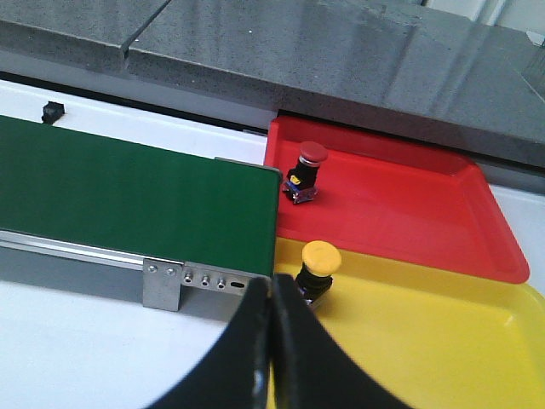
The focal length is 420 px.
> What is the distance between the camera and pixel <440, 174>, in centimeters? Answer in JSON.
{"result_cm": 65.5}
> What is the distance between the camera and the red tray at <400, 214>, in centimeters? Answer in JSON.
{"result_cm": 56.7}
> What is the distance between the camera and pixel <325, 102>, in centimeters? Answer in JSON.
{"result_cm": 59.5}
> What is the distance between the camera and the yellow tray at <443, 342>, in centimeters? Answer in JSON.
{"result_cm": 42.7}
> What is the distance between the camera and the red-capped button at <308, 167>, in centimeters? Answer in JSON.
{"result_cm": 50.7}
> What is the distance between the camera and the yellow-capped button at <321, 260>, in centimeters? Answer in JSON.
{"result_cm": 38.1}
